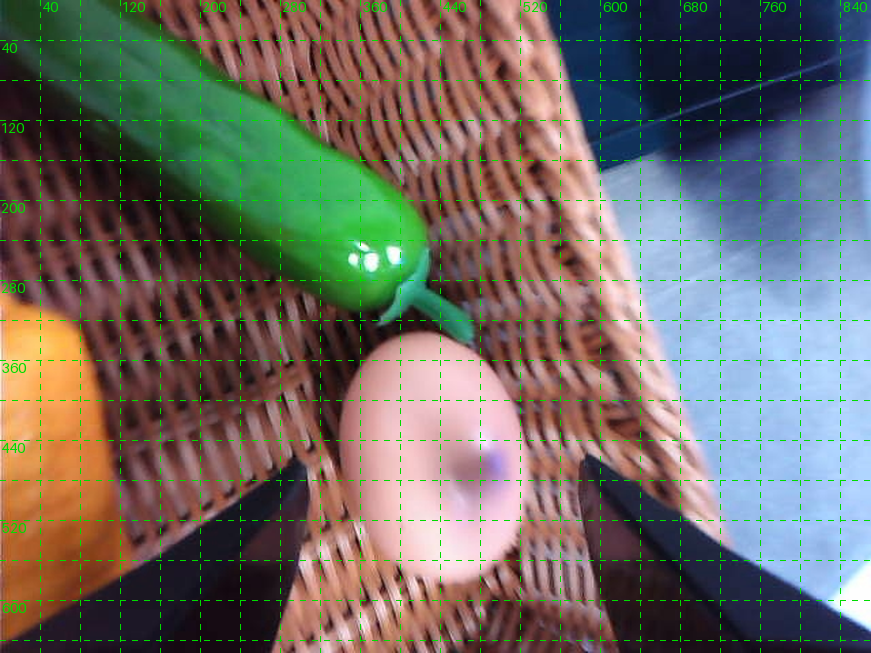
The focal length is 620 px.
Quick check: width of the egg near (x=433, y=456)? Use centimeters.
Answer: Something like 4 cm.
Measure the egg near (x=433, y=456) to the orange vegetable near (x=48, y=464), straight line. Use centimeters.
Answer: Close to 7 cm.
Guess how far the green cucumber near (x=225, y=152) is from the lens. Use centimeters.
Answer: About 13 cm from the camera.
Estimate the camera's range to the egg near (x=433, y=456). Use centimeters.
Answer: The depth is 13 cm.
